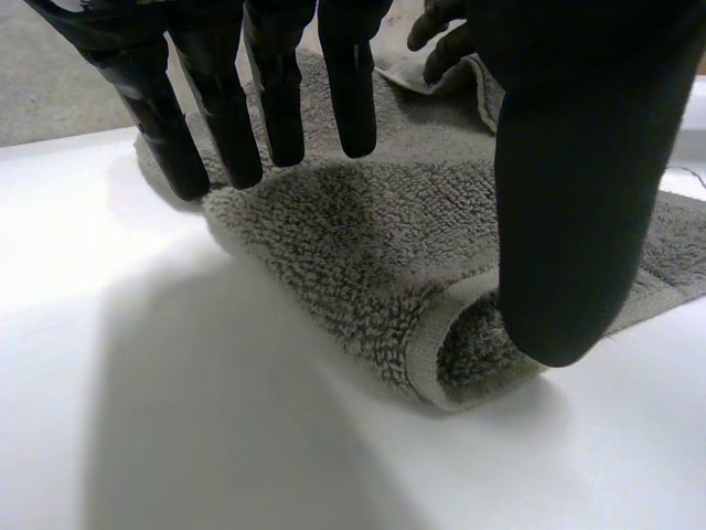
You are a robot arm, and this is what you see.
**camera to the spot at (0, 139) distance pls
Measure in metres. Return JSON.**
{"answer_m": 0.560}

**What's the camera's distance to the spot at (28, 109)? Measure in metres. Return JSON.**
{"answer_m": 0.563}

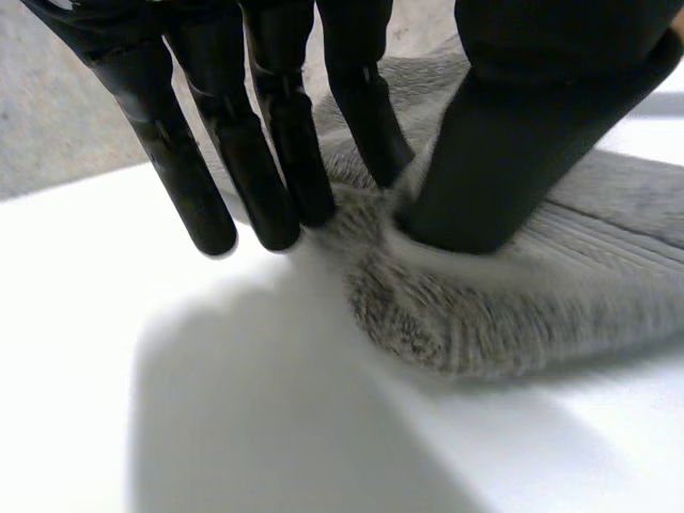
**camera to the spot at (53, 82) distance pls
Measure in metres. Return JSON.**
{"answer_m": 0.549}

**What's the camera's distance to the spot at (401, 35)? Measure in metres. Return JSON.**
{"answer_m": 0.760}

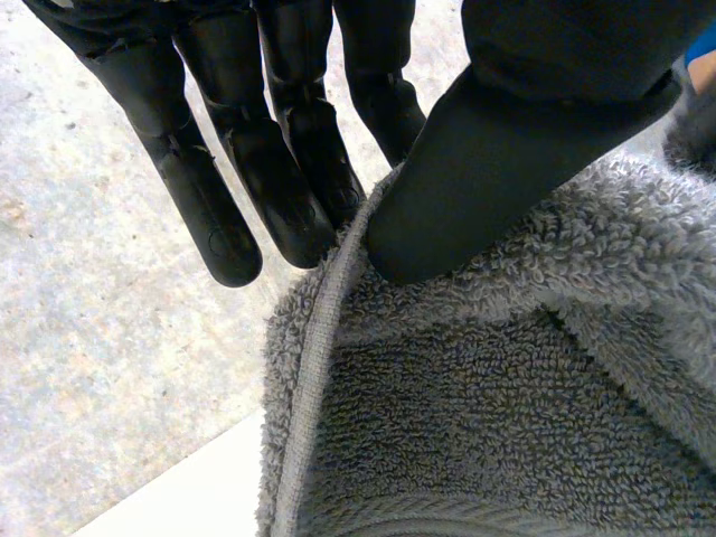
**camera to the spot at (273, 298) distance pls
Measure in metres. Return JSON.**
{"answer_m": 0.701}

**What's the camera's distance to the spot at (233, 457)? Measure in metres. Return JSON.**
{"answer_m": 0.592}

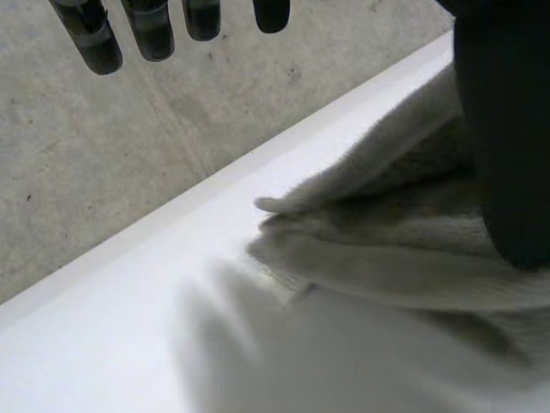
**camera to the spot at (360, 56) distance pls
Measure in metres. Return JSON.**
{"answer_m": 0.721}

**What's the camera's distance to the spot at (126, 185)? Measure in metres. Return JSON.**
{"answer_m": 0.594}

